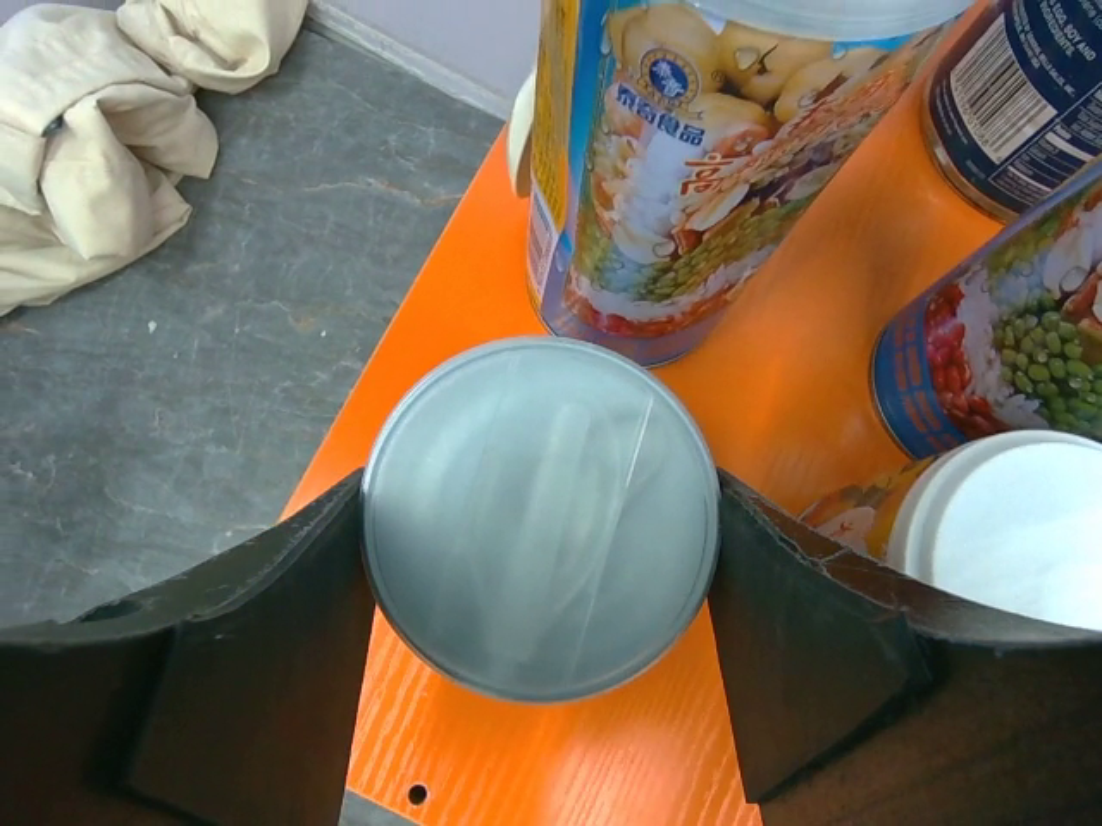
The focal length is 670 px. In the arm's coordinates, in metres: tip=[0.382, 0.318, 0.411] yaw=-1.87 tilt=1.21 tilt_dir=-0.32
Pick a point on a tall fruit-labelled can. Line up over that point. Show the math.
Tall fruit-labelled can: pixel (992, 351)
Spot straight below the gripper: (542, 490)
Gap right in the picture ~ 0.110 m
Gap up in the picture ~ 0.034 m
Picture right, in the arm's axes = (cos(yaw), sin(yaw)) = (cos(-1.87), sin(-1.87)) = (-0.295, -0.956)
Picture up, in the arm's axes = (-sin(yaw), cos(yaw)) = (0.956, -0.295)
Move = gap right * picture right + gap up * picture up = 0.110 * (-0.295, -0.956) + 0.034 * (0.956, -0.295) = (0.000, -0.115) m
Goal = tip + move = (0.382, 0.318) + (0.000, -0.115) = (0.382, 0.203) m
Distance to move = sqrt(0.000**2 + (-0.115)**2) = 0.115 m
Lined up before the move (within 0.02 m)? 0.115 >= 0.02, so no
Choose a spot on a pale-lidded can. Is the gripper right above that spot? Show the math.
Pale-lidded can: pixel (694, 124)
Spot straight below the gripper: (542, 490)
Gap right in the picture ~ 0.020 m
Gap up in the picture ~ 0.042 m
Picture right, in the arm's axes = (cos(yaw), sin(yaw)) = (cos(-1.87), sin(-1.87)) = (-0.295, -0.956)
Picture up, in the arm's axes = (-sin(yaw), cos(yaw)) = (0.956, -0.295)
Move = gap right * picture right + gap up * picture up = 0.020 * (-0.295, -0.956) + 0.042 * (0.956, -0.295) = (0.034, -0.032) m
Goal = tip + move = (0.382, 0.318) + (0.034, -0.032) = (0.416, 0.286) m
Distance to move = sqrt(0.034**2 + (-0.032)**2) = 0.047 m
Lined up (within 0.02 m)? 0.047 >= 0.02, so no
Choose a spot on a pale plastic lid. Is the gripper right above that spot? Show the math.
Pale plastic lid: pixel (541, 486)
Spot straight below the gripper: (542, 490)
Gap right in the picture ~ -0.002 m
Gap up in the picture ~ -0.004 m
Picture right, in the arm's axes = (cos(yaw), sin(yaw)) = (cos(-1.87), sin(-1.87)) = (-0.295, -0.956)
Picture up, in the arm's axes = (-sin(yaw), cos(yaw)) = (0.956, -0.295)
Move = gap right * picture right + gap up * picture up = -0.002 * (-0.295, -0.956) + (-0.004) * (0.956, -0.295) = (-0.003, 0.003) m
Goal = tip + move = (0.382, 0.318) + (-0.003, 0.003) = (0.379, 0.321) m
Distance to move = sqrt((-0.003)**2 + 0.003**2) = 0.004 m
Lined up (within 0.02 m)? 0.004 < 0.02, so yes
